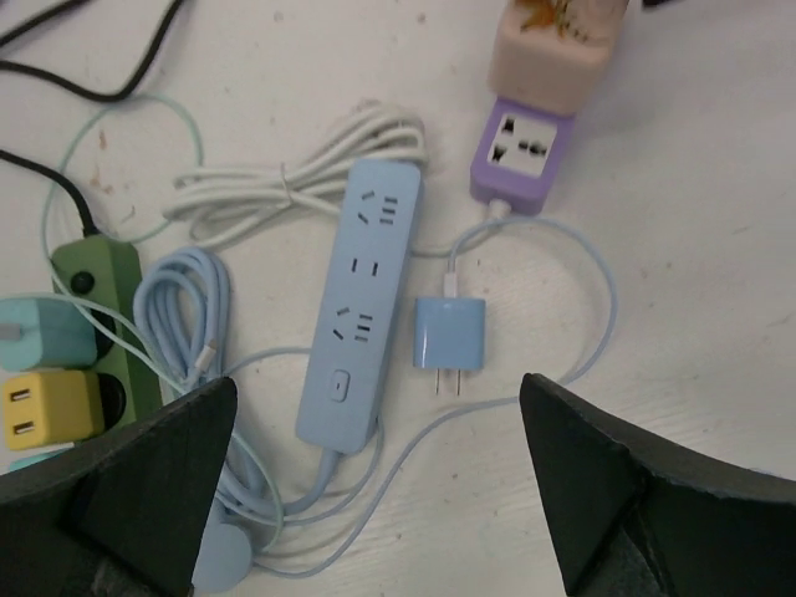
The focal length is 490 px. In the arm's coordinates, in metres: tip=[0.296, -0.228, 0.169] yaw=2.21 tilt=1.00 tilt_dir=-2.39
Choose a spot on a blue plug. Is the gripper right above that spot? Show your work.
Blue plug: pixel (448, 333)
Going straight down, the gripper lands at: (433, 379)
Gap right in the image ≈ 0.012 m
Gap up in the image ≈ 0.026 m
Image right, in the arm's axes = (cos(yaw), sin(yaw)) = (cos(2.21), sin(2.21)) = (-0.597, 0.803)
Image up, in the arm's axes = (-sin(yaw), cos(yaw)) = (-0.803, -0.597)
Move = gap right * image right + gap up * image up = 0.012 * (-0.597, 0.803) + 0.026 * (-0.803, -0.597) = (-0.028, -0.006) m
Target = tip + move = (0.296, -0.228) + (-0.028, -0.006) = (0.268, -0.234) m
Distance to move = sqrt((-0.028)^2 + (-0.006)^2) = 0.029 m
Lined up (within 0.02 m)? 0.029 >= 0.02, so no
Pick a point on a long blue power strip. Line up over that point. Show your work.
Long blue power strip: pixel (361, 311)
Going straight down, the gripper lands at: (433, 379)
Gap right in the image ≈ -0.038 m
Gap up in the image ≈ 0.039 m
Image right, in the arm's axes = (cos(yaw), sin(yaw)) = (cos(2.21), sin(2.21)) = (-0.597, 0.803)
Image up, in the arm's axes = (-sin(yaw), cos(yaw)) = (-0.803, -0.597)
Move = gap right * image right + gap up * image up = -0.038 * (-0.597, 0.803) + 0.039 * (-0.803, -0.597) = (-0.009, -0.054) m
Target = tip + move = (0.296, -0.228) + (-0.009, -0.054) = (0.287, -0.282) m
Distance to move = sqrt((-0.009)^2 + (-0.054)^2) = 0.055 m
Lined up before the move (within 0.02 m)? 0.055 >= 0.02, so no
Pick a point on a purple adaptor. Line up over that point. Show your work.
Purple adaptor: pixel (522, 149)
Going straight down, the gripper lands at: (433, 379)
Gap right in the image ≈ 0.058 m
Gap up in the image ≈ 0.135 m
Image right, in the arm's axes = (cos(yaw), sin(yaw)) = (cos(2.21), sin(2.21)) = (-0.597, 0.803)
Image up, in the arm's axes = (-sin(yaw), cos(yaw)) = (-0.803, -0.597)
Move = gap right * image right + gap up * image up = 0.058 * (-0.597, 0.803) + 0.135 * (-0.803, -0.597) = (-0.143, -0.034) m
Target = tip + move = (0.296, -0.228) + (-0.143, -0.034) = (0.153, -0.262) m
Distance to move = sqrt((-0.143)^2 + (-0.034)^2) = 0.147 m
Lined up before the move (within 0.02 m)? 0.147 >= 0.02, so no
